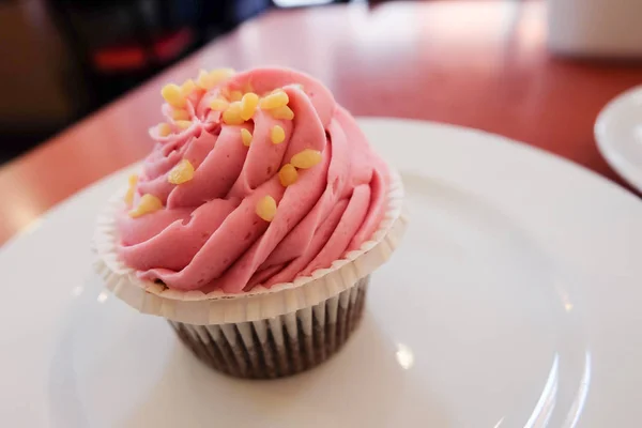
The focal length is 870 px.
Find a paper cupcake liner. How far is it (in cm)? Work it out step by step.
Location: (254, 297)
Edges: (110, 289), (388, 257)
Apparent size = √((388 − 110)² + (289 − 257)²) = 280 px
Physical size ≈ 6.6 cm
Depth = focal length × physical size ÷ apparent size = 870 × 6.6 ÷ 280 = 20.5 cm
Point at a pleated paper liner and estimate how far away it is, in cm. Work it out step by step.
Location: (260, 310)
Edges: (119, 297), (363, 300)
Apparent size = √((363 − 119)² + (300 − 297)²) = 244 px
Physical size ≈ 5.9 cm
Depth = focal length × physical size ÷ apparent size = 870 × 5.9 ÷ 244 = 21.0 cm
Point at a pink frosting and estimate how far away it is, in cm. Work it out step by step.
Location: (240, 180)
Edges: (120, 250), (368, 146)
Apparent size = √((368 − 120)² + (250 − 146)²) = 269 px
Physical size ≈ 6.2 cm
Depth = focal length × physical size ÷ apparent size = 870 × 6.2 ÷ 269 = 20.1 cm
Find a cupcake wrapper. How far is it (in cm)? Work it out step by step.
Location: (277, 338)
Edges: (196, 355), (361, 317)
Apparent size = √((361 − 196)² + (355 − 317)²) = 169 px
Physical size ≈ 4.2 cm
Depth = focal length × physical size ÷ apparent size = 870 × 4.2 ÷ 169 = 21.6 cm
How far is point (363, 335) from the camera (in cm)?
22.7
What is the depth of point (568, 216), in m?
0.241
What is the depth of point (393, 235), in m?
0.217
